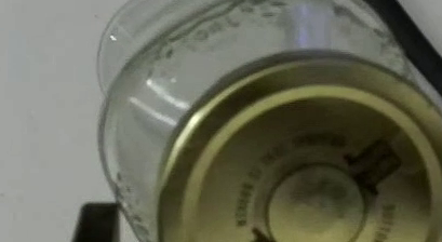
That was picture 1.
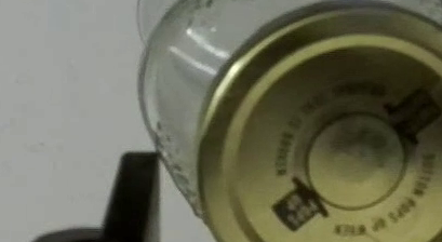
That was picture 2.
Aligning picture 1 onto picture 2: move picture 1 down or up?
Up.
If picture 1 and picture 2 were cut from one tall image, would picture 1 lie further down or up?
Up.
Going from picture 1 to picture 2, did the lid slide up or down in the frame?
Up.
